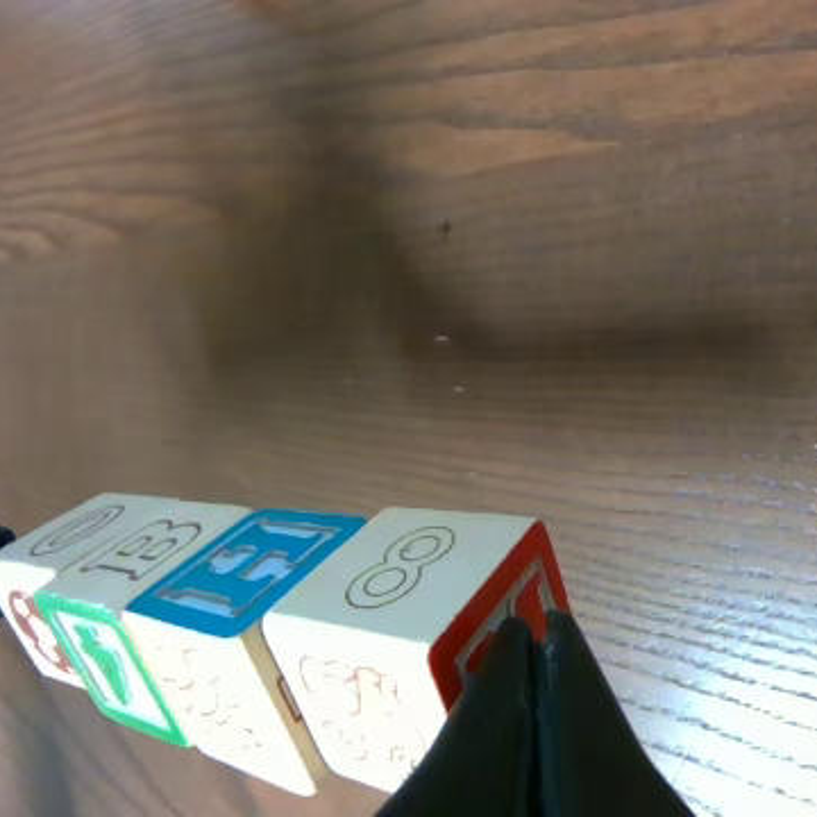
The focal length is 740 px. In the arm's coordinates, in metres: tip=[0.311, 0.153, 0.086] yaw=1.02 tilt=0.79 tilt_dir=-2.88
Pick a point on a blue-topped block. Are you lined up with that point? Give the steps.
Blue-topped block: pixel (214, 597)
Where the gripper would land if lowered vertically: (759, 582)
Gap right in the image ~ -0.044 m
Gap up in the image ~ 0.007 m, ignoring height (the point only appears below the landing spot because of the viewpoint)
Image right, in the arm's axes = (cos(yaw), sin(yaw)) = (cos(1.02), sin(1.02)) = (0.523, 0.852)
Image up, in the arm's axes = (-sin(yaw), cos(yaw)) = (-0.852, 0.523)
Move = gap right * image right + gap up * image up = -0.044 * (0.523, 0.852) + 0.007 * (-0.852, 0.523) = (-0.029, -0.034) m
Target = tip + move = (0.311, 0.153) + (-0.029, -0.034) = (0.282, 0.119) m
Distance to move = sqrt((-0.029)**2 + (-0.034)**2) = 0.045 m
Lined up (within 0.02 m)? 0.045 >= 0.02, so no
